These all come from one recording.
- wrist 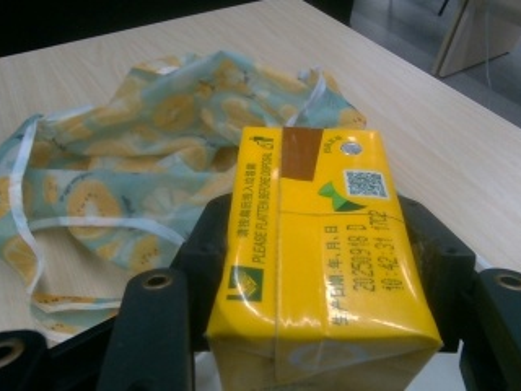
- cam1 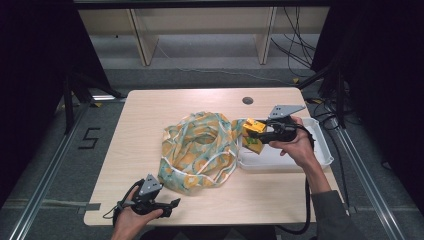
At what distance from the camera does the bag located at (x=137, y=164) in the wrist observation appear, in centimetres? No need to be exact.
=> The bag located at (x=137, y=164) in the wrist observation sits about 33 centimetres away.
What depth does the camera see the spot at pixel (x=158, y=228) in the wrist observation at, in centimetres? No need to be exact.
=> The spot at pixel (x=158, y=228) in the wrist observation sits about 23 centimetres away.
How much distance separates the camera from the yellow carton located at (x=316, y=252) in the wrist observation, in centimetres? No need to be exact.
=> I'd estimate 7 centimetres.
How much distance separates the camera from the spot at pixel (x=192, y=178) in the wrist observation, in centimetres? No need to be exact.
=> Roughly 23 centimetres from the viewpoint.
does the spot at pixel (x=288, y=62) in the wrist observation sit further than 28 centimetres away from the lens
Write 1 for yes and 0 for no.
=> 1
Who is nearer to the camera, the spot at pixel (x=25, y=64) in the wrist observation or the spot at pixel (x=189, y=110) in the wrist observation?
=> Pretty sure it's the spot at pixel (x=189, y=110) in the wrist observation.
